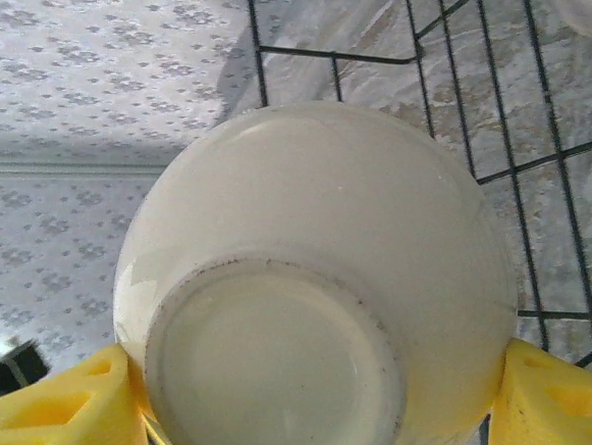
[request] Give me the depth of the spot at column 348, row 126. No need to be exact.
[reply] about 8 cm
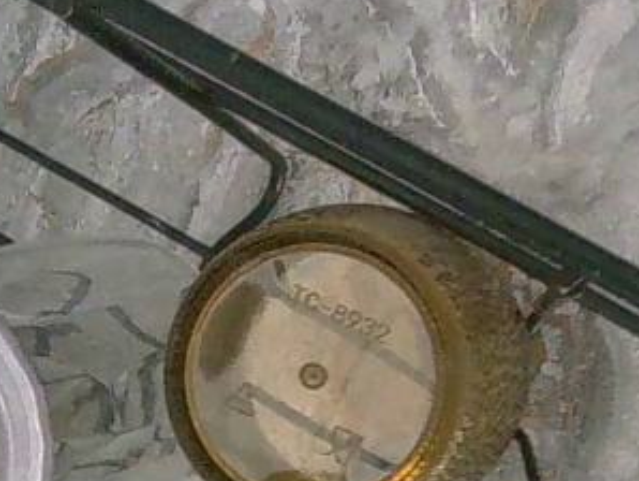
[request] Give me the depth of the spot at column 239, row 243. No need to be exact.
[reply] about 14 cm
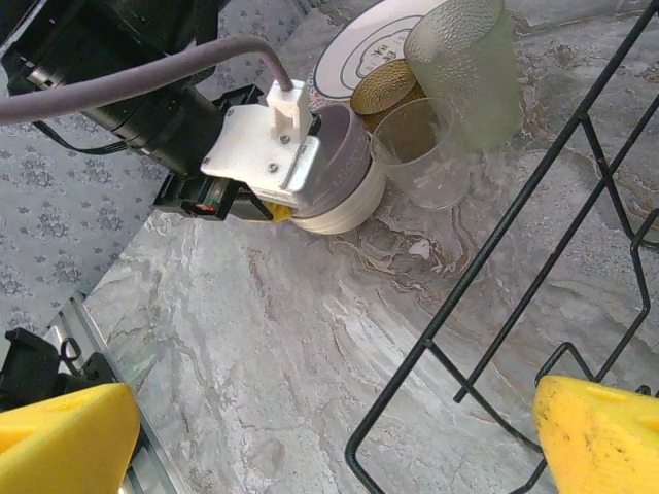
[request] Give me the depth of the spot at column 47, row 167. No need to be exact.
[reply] about 64 cm
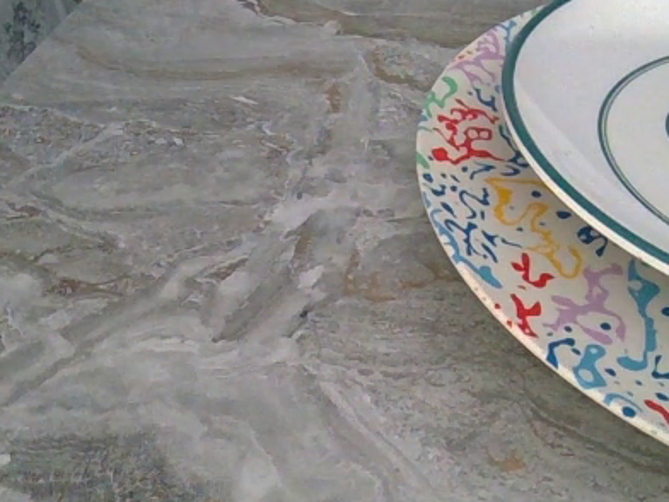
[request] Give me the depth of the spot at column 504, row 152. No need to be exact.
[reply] about 24 cm
